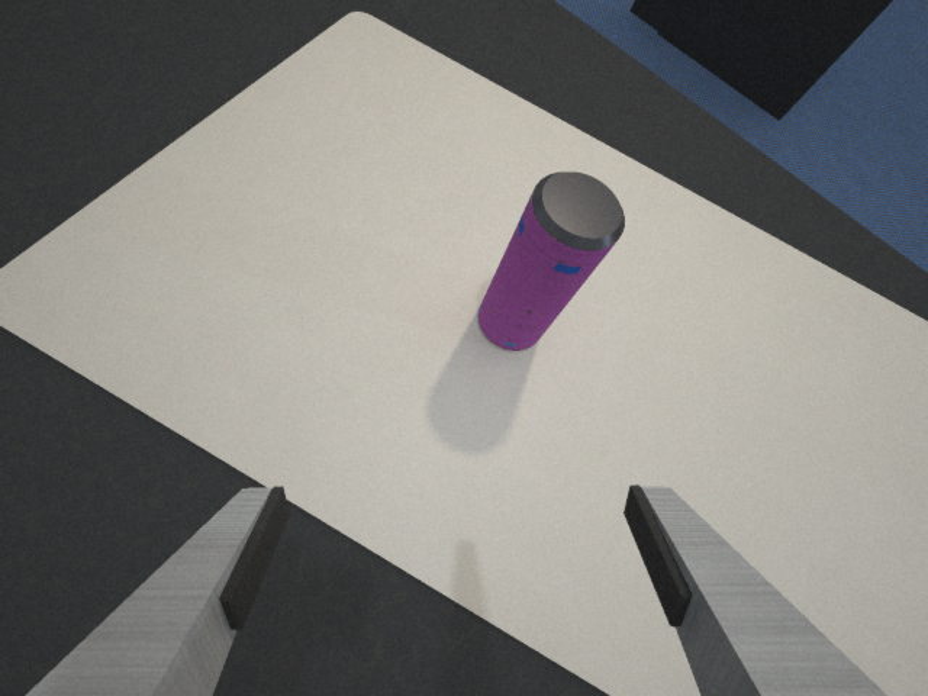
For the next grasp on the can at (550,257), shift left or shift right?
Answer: right
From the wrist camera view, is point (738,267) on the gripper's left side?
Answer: no
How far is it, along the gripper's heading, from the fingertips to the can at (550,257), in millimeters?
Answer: 161 millimeters
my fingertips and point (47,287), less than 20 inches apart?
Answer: yes
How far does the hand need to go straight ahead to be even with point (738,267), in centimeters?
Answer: 34.2 centimeters
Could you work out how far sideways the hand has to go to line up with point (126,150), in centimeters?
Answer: left by 25.9 centimeters
